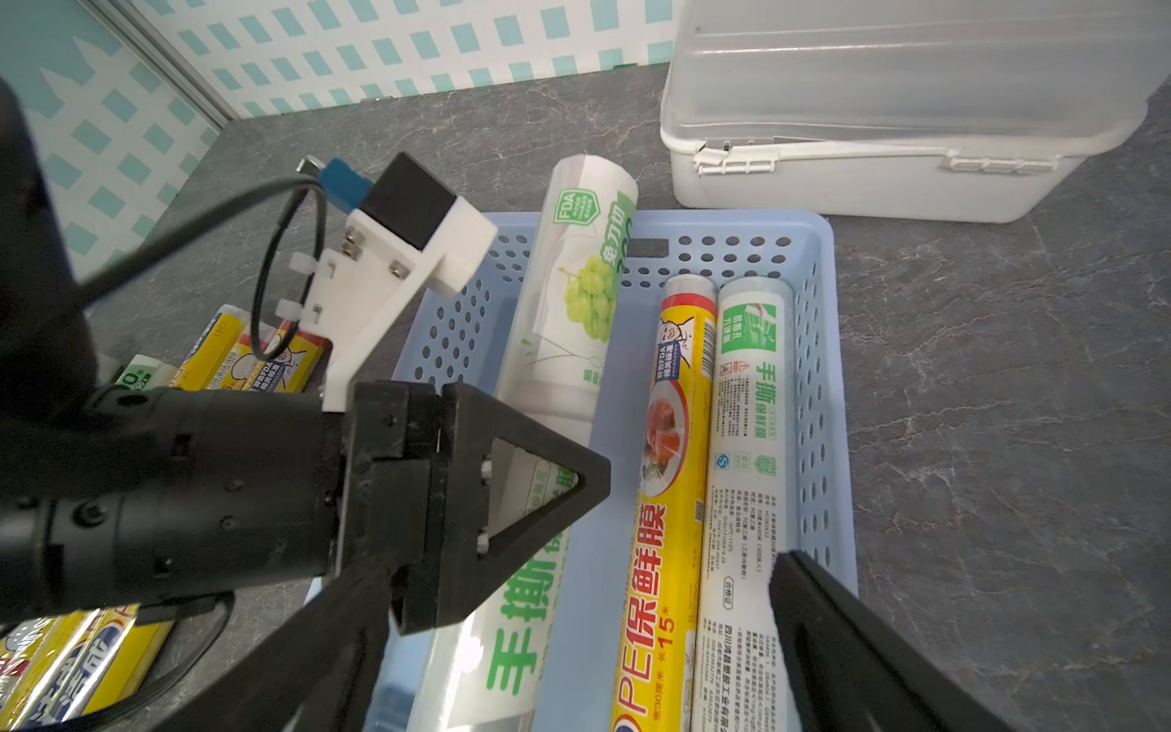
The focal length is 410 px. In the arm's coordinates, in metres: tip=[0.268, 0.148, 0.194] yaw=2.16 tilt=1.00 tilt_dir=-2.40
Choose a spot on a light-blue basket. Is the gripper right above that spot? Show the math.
Light-blue basket: pixel (726, 245)
Going straight down, the gripper lands at: (640, 598)
Gap right in the image ≈ 0.073 m
Gap up in the image ≈ 0.192 m
Image right, in the arm's axes = (cos(yaw), sin(yaw)) = (cos(2.16), sin(2.16)) = (-0.556, 0.831)
Image up, in the arm's axes = (-sin(yaw), cos(yaw)) = (-0.831, -0.556)
Move = gap right × image right + gap up × image up = 0.073 × (-0.556, 0.831) + 0.192 × (-0.831, -0.556) = (-0.200, -0.046) m
Target = tip + move = (0.268, 0.148) + (-0.200, -0.046) = (0.068, 0.102) m
Distance to move = √((-0.200)² + (-0.046)²) = 0.205 m
Lined up (within 0.02 m)? 0.205 ≥ 0.02, so no
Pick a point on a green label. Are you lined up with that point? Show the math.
Green label: pixel (750, 321)
Going straight down, the gripper lands at: (640, 598)
Gap right in the image ≈ 0.081 m
Gap up in the image ≈ 0.145 m
Image right, in the arm's axes = (cos(yaw), sin(yaw)) = (cos(2.16), sin(2.16)) = (-0.556, 0.831)
Image up, in the arm's axes = (-sin(yaw), cos(yaw)) = (-0.831, -0.556)
Move = gap right × image right + gap up × image up = 0.081 × (-0.556, 0.831) + 0.145 × (-0.831, -0.556) = (-0.166, -0.013) m
Target = tip + move = (0.268, 0.148) + (-0.166, -0.013) = (0.102, 0.135) m
Distance to move = √((-0.166)² + (-0.013)²) = 0.167 m
Lined up (within 0.02 m)? 0.167 ≥ 0.02, so no
